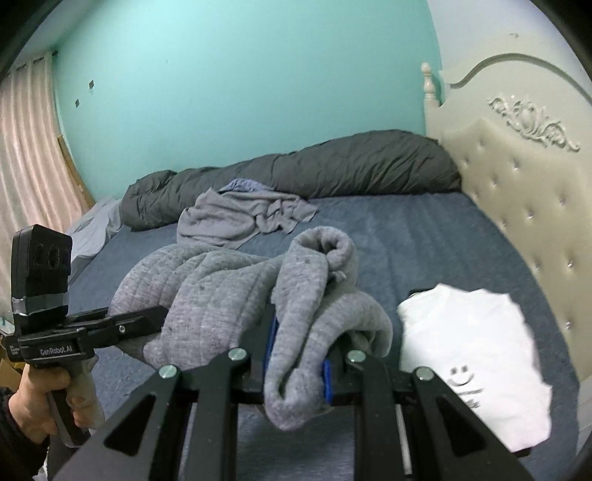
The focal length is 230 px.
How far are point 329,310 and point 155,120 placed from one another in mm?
1536

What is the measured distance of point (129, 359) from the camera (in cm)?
46.2

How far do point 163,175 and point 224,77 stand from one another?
66.7 cm

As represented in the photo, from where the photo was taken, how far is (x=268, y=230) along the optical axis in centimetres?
81.0

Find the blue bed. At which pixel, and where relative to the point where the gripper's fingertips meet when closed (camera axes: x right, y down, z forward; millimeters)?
[426, 237], offset (394, -82, 472)

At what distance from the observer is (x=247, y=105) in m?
0.983

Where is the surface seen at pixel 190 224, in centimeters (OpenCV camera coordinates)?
(-41.8, -11.4, 83.2)

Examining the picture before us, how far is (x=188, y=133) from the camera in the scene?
3.576 ft

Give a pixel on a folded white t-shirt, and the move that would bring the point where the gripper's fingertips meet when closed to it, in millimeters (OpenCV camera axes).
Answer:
(470, 348), offset (271, 112, 120)

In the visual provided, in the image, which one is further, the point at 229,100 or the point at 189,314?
the point at 229,100

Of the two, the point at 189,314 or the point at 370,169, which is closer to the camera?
the point at 189,314

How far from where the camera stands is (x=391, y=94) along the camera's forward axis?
0.855 metres

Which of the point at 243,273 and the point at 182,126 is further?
the point at 182,126

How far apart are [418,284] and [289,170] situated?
66.6cm

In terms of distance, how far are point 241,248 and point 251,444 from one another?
61.5 centimetres

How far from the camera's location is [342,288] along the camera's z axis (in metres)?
0.114

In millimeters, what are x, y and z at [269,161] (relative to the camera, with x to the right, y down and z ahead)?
(-118, -422, 987)

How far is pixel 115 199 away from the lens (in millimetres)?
1329

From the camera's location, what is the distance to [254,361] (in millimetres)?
80

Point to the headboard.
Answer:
(525, 207)
